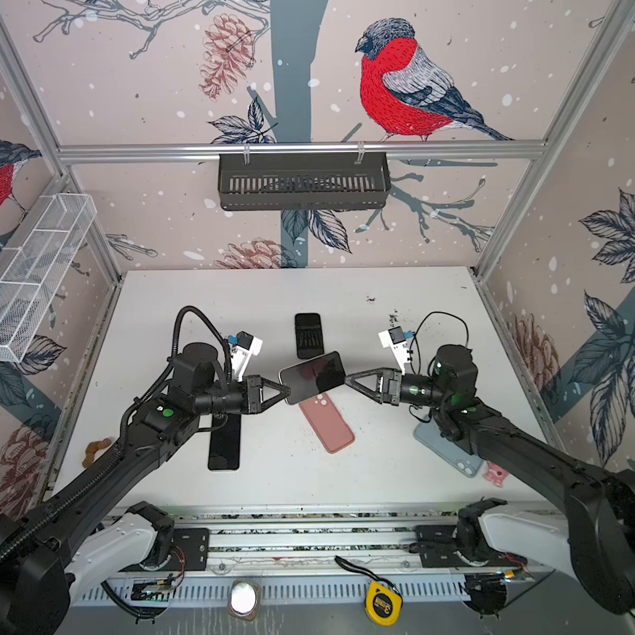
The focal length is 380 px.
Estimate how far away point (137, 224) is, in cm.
114.1
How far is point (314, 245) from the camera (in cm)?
120.8
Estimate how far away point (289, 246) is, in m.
1.214
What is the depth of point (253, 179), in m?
0.959
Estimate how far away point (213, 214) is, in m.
1.118
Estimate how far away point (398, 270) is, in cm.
124.2
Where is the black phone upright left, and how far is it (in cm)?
(228, 460), 85.7 cm
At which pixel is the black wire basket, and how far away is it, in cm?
(247, 180), 95.8 cm
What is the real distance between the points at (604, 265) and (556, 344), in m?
0.247
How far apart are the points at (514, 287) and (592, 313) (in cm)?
31.0
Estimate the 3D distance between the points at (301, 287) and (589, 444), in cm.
79.5
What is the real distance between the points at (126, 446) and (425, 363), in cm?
77.2
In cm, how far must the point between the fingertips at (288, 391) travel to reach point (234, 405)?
12.0
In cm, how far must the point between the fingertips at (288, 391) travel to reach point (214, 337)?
17.5
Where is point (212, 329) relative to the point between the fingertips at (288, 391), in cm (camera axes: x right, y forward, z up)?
-14.0, -2.5, 12.1
